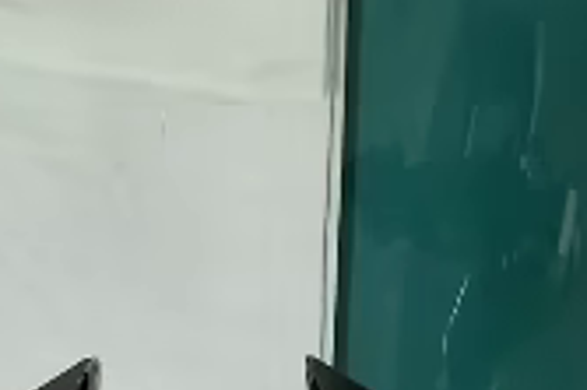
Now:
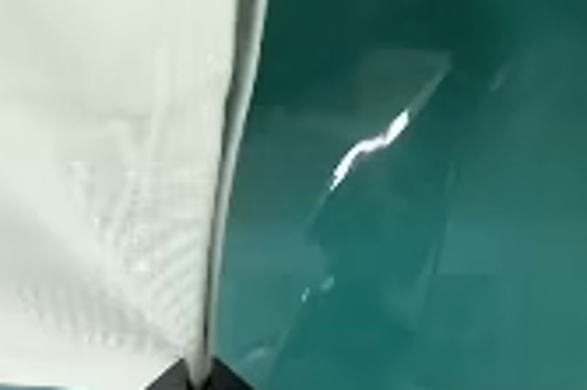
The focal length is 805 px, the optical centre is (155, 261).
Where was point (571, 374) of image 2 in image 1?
out of view
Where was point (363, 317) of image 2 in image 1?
out of view
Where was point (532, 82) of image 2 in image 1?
out of view
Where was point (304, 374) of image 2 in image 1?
out of view
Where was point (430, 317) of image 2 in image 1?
out of view
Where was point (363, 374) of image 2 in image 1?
out of view
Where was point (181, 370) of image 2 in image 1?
on the gripper
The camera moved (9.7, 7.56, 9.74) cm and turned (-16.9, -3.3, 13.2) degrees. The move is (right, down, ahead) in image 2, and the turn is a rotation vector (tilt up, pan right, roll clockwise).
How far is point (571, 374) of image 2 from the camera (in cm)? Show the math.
Match in image 1: out of view, so can't triangulate
Depth ≈ 25.6 cm
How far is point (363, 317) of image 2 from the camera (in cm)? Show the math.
Match in image 1: out of view, so can't triangulate
Depth ≈ 26.6 cm
